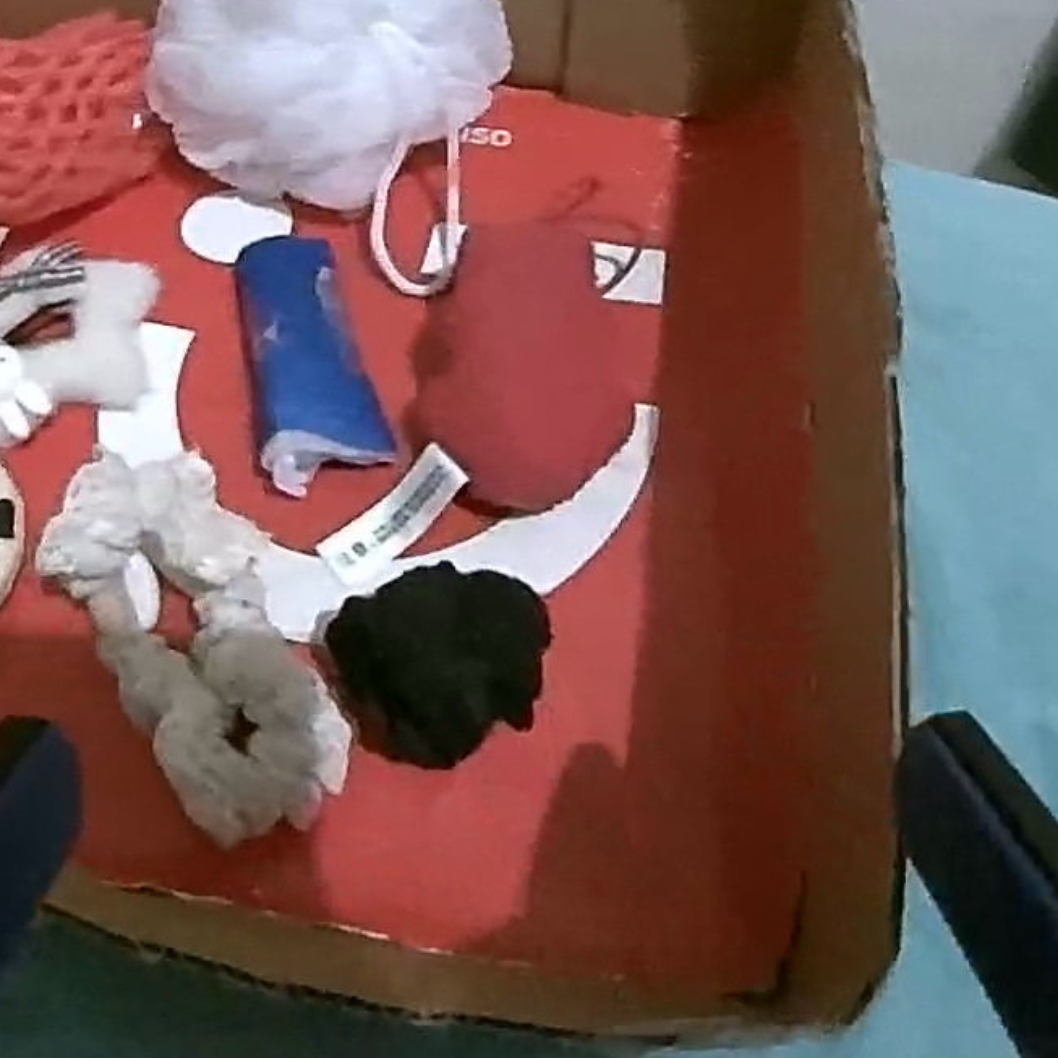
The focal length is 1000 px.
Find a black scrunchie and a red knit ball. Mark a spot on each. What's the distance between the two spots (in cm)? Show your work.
Black scrunchie: pixel (443, 645), depth ~ 16.6 cm
Red knit ball: pixel (46, 119), depth ~ 23.6 cm
Difference across the image ~ 16.2 cm
Depth difference = 23.6 - 16.6 = 7.0 cm
Distance = sqrt(difference across the image**2 + depth difference**2) = sqrt(16.2**2 + 7.0**2) = 17.6 cm
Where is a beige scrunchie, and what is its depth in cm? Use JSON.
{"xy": [208, 645], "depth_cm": 18.1}
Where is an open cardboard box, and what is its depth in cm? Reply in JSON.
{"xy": [864, 354], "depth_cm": 16.6}
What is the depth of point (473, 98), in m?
0.262
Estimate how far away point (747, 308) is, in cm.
23.6
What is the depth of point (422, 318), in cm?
25.5
